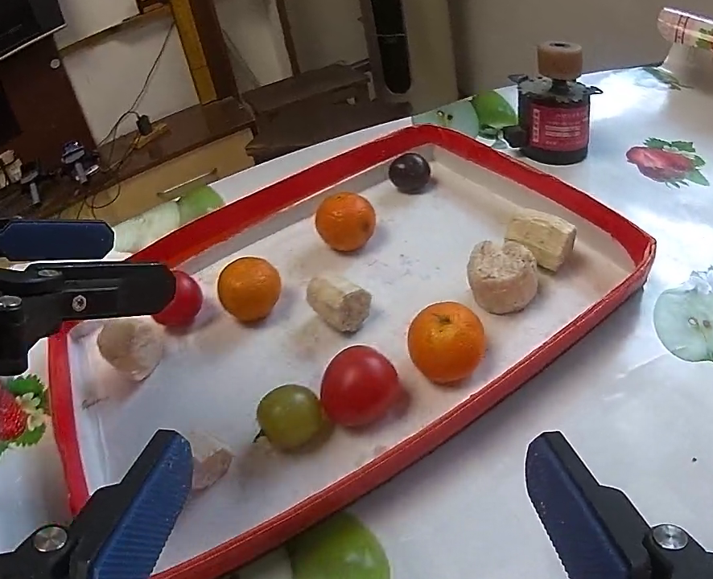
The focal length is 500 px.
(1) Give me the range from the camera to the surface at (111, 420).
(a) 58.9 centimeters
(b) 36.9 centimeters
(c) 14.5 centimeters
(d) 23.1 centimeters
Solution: (d) 23.1 centimeters
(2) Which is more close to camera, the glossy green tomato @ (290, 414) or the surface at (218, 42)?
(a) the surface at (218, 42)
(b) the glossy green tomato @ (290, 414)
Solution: (b) the glossy green tomato @ (290, 414)
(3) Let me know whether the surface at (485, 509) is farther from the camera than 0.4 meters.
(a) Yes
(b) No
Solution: (b) No
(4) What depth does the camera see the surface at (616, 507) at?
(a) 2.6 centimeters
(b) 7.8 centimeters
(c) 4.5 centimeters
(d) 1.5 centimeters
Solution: (b) 7.8 centimeters
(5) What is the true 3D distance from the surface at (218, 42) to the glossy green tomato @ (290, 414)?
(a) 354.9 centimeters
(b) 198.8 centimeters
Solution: (b) 198.8 centimeters
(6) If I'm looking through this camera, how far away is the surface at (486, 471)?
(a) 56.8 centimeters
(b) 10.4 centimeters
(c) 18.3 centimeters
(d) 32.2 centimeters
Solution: (c) 18.3 centimeters
